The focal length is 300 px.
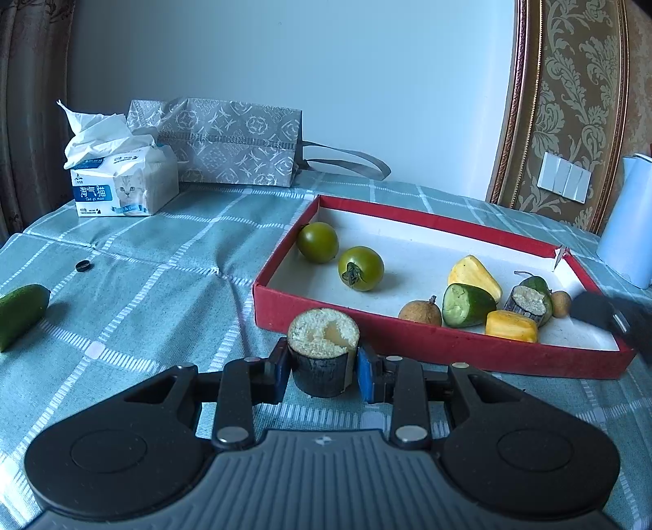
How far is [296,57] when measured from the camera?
1.872 ft

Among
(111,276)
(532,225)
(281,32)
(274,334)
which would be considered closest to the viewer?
(274,334)

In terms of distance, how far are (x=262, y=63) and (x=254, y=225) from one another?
0.514m

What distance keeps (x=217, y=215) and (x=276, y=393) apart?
0.285m

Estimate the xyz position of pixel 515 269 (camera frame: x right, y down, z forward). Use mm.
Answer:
(218, -2, 295)

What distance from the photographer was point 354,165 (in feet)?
1.723

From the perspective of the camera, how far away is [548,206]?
1.935 feet

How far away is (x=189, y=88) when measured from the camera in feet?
2.031

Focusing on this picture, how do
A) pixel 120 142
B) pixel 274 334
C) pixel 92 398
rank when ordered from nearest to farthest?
pixel 92 398, pixel 274 334, pixel 120 142

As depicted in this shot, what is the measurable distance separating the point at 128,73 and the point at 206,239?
74.5cm

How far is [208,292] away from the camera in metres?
0.213

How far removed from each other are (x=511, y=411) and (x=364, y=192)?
43.3 cm

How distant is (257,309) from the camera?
185mm

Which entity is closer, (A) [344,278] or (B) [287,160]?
(A) [344,278]

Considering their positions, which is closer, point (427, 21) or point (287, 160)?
point (287, 160)

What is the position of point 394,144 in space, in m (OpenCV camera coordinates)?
(0.166, -0.295, 0.651)

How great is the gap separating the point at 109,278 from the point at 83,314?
1.87 inches

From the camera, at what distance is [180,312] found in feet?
0.631

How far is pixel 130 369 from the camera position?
0.482 feet

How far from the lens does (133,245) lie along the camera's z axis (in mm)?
260

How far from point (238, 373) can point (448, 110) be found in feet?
2.350

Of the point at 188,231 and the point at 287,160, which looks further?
the point at 287,160

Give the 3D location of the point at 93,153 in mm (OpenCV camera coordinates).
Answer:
(-287, -148, 281)
